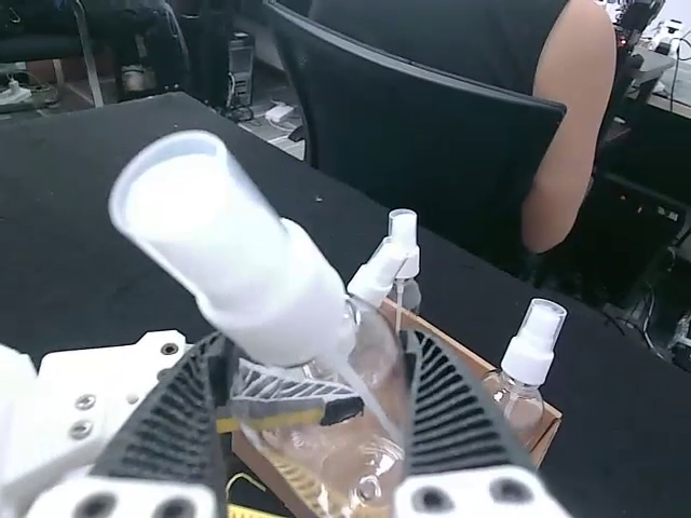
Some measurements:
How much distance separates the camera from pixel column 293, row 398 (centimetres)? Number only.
11.2
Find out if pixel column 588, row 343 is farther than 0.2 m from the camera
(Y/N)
Y
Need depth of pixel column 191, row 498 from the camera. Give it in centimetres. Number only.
7.1
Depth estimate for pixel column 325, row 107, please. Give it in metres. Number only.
0.644
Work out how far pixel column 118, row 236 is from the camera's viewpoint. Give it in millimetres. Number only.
442
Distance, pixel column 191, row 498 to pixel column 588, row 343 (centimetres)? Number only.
43.4
